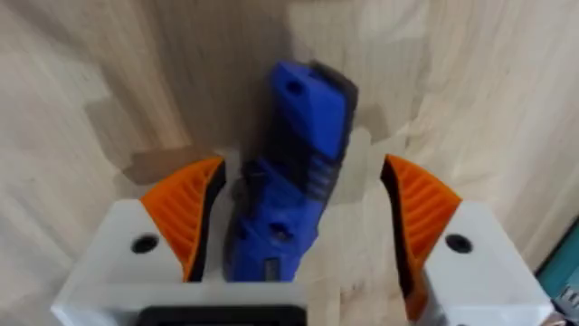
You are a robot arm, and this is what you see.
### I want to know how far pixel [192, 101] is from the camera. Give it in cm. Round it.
17 centimetres.

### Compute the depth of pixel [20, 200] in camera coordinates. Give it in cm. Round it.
18 centimetres.

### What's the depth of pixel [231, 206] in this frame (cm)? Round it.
22 centimetres.

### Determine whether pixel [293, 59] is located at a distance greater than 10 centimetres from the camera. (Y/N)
Y.

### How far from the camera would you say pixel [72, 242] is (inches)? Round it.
8 inches.

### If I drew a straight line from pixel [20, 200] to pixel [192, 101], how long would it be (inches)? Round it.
4 inches.

